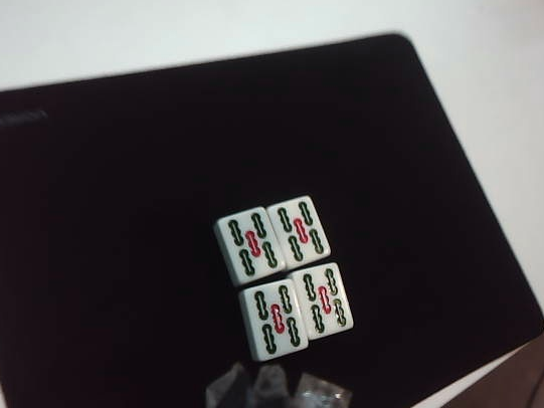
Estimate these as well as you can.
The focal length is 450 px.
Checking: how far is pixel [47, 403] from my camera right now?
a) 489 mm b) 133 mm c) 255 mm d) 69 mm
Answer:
c
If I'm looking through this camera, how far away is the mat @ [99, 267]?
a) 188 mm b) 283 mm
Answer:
b
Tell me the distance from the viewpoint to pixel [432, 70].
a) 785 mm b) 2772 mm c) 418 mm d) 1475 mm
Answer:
c
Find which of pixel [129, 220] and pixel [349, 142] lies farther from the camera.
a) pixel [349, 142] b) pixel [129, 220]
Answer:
a
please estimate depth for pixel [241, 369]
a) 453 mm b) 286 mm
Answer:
b
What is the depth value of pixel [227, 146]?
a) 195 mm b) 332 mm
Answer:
b
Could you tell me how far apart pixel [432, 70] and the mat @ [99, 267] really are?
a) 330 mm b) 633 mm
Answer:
a
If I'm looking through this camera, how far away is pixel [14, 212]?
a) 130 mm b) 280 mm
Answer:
b
